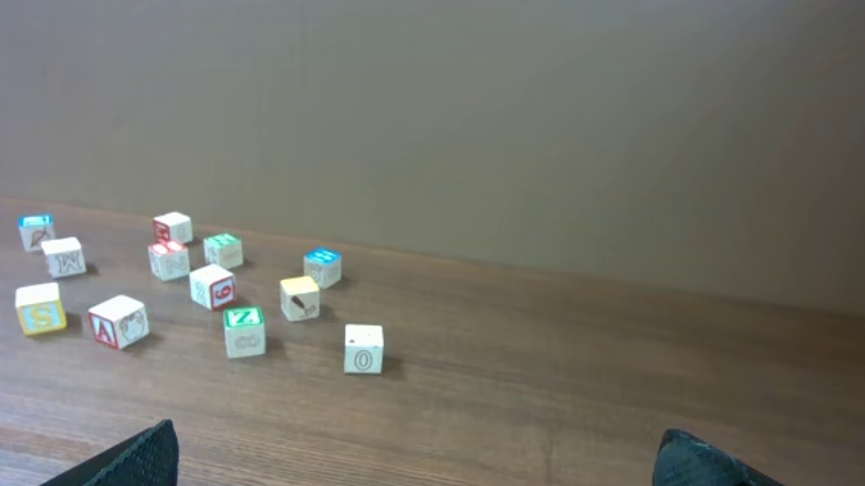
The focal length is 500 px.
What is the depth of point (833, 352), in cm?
51.4
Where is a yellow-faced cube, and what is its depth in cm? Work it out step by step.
Position in the image: (35, 297)
Endpoints: (35, 286), (44, 332)
Size in the image = √((44 − 35)² + (332 − 286)²) = 47 px
Actual size ≈ 4.0 cm
Depth = focal length × actual size / size in the image = 500 × 4.0 / 47 = 42.6 cm
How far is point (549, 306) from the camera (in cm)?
54.2
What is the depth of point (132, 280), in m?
0.51
